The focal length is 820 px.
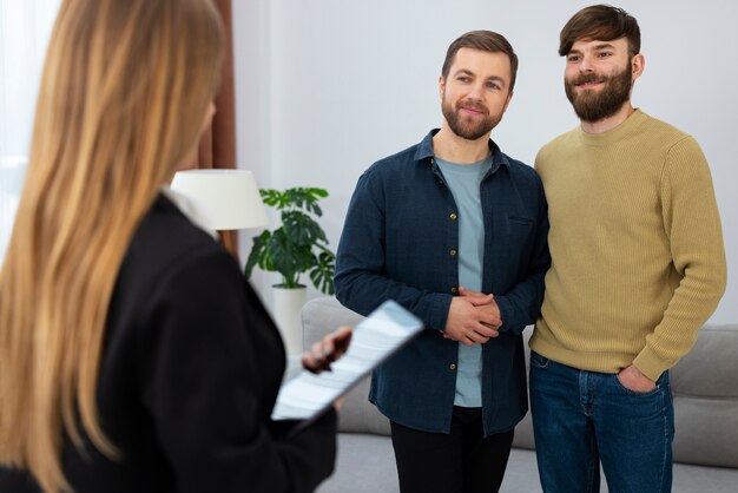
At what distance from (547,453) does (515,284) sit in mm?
464

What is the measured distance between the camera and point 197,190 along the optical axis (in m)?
3.39

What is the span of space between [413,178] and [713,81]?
214 cm

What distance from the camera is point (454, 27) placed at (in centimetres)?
412

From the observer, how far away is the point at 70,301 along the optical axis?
92 cm

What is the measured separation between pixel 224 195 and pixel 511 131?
150 centimetres

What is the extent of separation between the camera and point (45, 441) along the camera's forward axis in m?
0.94

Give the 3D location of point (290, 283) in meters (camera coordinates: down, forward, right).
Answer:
(0.19, 4.24, -0.41)

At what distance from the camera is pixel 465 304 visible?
202 centimetres

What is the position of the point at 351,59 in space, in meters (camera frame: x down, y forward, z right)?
(-1.00, 4.37, -0.09)

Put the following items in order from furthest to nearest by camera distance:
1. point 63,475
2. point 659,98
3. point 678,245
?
point 659,98 → point 678,245 → point 63,475

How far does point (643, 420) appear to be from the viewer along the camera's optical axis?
6.73ft

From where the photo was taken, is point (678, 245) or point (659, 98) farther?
point (659, 98)

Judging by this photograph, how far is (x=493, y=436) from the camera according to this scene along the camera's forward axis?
2.14 meters

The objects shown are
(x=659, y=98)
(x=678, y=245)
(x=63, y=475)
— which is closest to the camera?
(x=63, y=475)

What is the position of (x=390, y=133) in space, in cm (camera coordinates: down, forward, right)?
(-60, 434, 12)

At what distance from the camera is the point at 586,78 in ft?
7.06

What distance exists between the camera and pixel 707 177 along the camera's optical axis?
2.00 meters

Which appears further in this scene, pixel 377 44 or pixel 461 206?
pixel 377 44

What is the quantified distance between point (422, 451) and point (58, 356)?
133 cm

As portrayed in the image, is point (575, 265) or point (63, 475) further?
point (575, 265)

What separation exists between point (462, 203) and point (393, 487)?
1.12 metres

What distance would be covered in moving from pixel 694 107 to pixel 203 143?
7.89 ft
